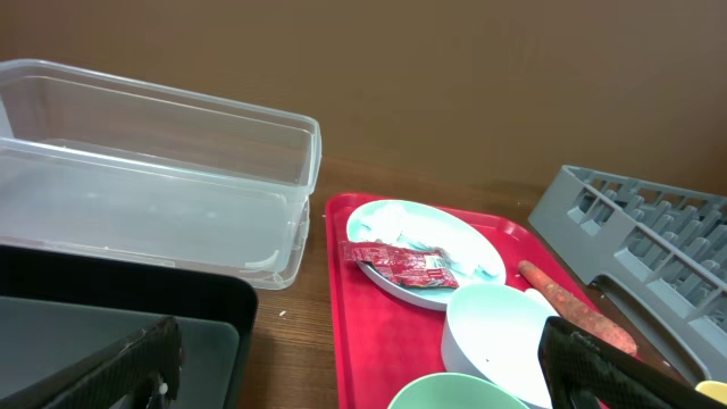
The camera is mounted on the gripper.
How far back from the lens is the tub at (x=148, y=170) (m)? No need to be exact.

0.26 meters

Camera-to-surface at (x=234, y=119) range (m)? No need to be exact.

0.43 meters

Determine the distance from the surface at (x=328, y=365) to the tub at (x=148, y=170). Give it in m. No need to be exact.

0.20 meters

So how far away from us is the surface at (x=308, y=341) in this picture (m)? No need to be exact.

0.30 meters

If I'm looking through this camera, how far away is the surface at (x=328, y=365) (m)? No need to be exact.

0.28 meters

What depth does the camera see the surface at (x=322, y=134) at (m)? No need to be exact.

0.60 meters

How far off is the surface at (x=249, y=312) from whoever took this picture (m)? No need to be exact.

0.27 meters

